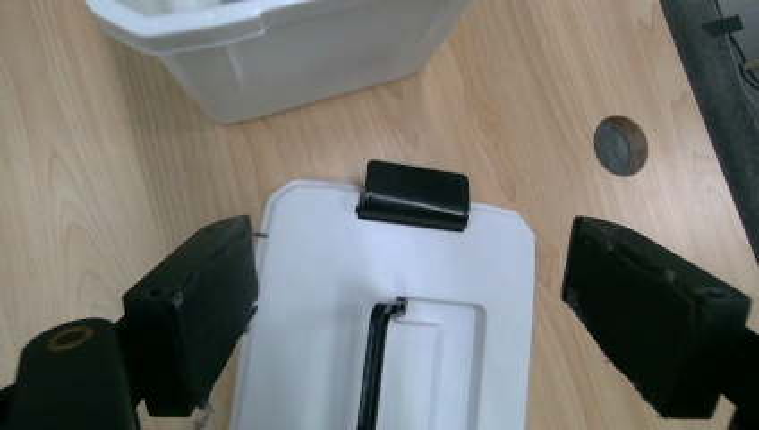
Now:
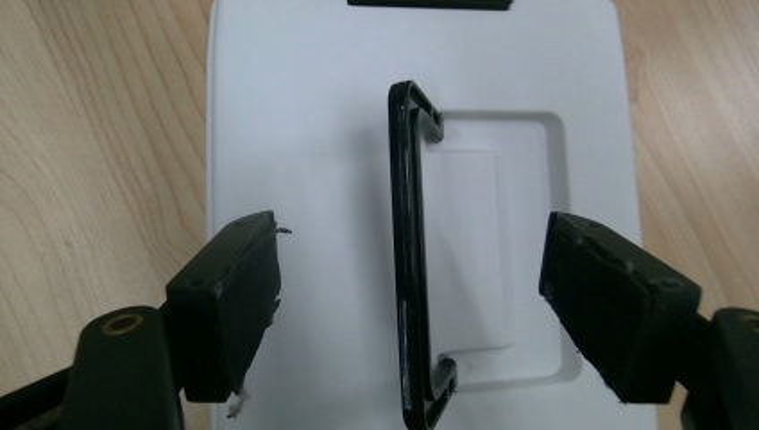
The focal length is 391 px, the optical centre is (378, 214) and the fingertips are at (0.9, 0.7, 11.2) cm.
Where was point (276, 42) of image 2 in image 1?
[307, 237]
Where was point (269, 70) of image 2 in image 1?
[299, 256]
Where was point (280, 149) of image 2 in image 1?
[295, 312]
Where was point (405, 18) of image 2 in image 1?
[394, 232]
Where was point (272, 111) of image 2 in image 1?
[296, 285]
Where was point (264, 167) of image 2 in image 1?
[282, 325]
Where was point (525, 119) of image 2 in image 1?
[463, 304]
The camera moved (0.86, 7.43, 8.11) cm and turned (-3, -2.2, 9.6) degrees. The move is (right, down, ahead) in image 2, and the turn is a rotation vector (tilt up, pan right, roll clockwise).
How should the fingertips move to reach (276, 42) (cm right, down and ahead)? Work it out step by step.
In image 1: (307, 237)
Lens distortion: small
Corrected for the turn = (307, 237) rotated by (3, 2.2, -9.6) degrees = (326, 227)
Parallax in y = 227 - 42 = 185 px
Pixels from centre = 227 - 214 = 13 px
Depth = (focal length × move down - pixels from centre × move ahead) / parallax = (391 × 7.43 - 13 × 8.11) / 185 = (2905.13 - 105.43) / 185 = 2799.7 / 185 = 15.1 cm
Right of the camera = (x - centre x) × depth / focal length = (276 - 378) × 15.1 / 391 = -3.9 cm
Down from the camera = (y - centre y) × depth / focal length = (42 - 214) × 15.1 / 391 = -6.6 cm
From the fingertips = (right, down, depth) - fingertips = (-3.9, -6.6, 15.1) - (0.9, 0.7, 11.2) = (-4.8, -7.3, 3.9) cm
Between the fingers? no
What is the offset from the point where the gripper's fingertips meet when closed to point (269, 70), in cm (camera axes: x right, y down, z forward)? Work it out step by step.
In image 1: (299, 256)
Lens distortion: small
Corrected for the turn = (299, 256) rotated by (3, 2.2, -9.6) degrees = (321, 246)
Parallax in y = 246 - 70 = 176 px
Pixels from centre = 246 - 214 = 32 px
Depth = (focal length × move down - pixels from centre × move ahead) / parallax = (391 × 7.43 - 32 × 8.11) / 176 = (2905.13 - 259.52) / 176 = 2645.61 / 176 = 15.0 cm
Right of the camera = (x - centre x) × depth / focal length = (269 - 378) × 15.0 / 391 = -4.2 cm
Down from the camera = (y - centre y) × depth / focal length = (70 - 214) × 15.0 / 391 = -5.5 cm
From the fingertips = (right, down, depth) - fingertips = (-4.2, -5.5, 15.0) - (0.9, 0.7, 11.2) = (-5.1, -6.2, 3.8) cm
Between the fingers? no
